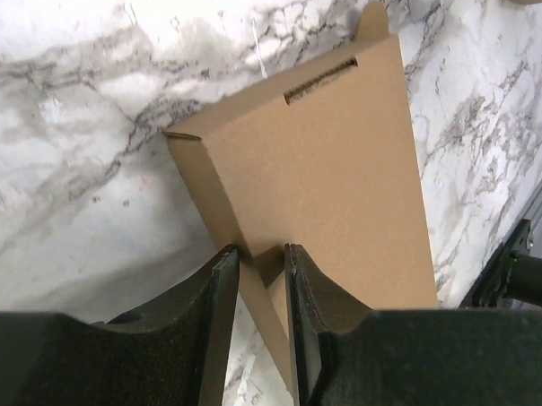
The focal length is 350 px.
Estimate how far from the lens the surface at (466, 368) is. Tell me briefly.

Relative to the camera, the surface at (466, 368) sits at a depth of 1.2 in.

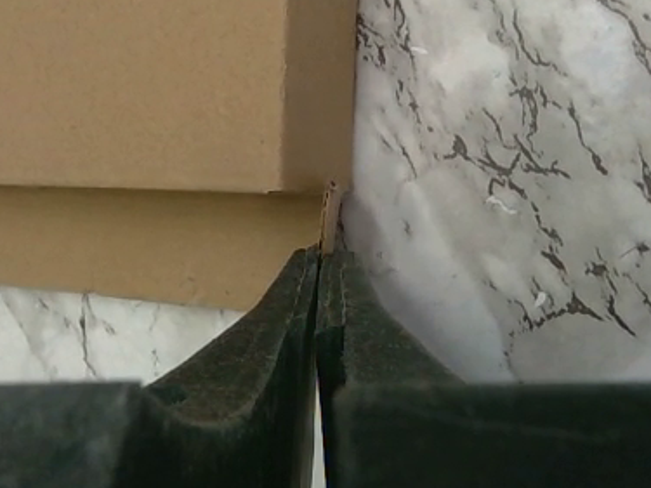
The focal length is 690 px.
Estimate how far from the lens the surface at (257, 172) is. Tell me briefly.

Relative to the camera, the surface at (257, 172) sits at a depth of 5.4 in.

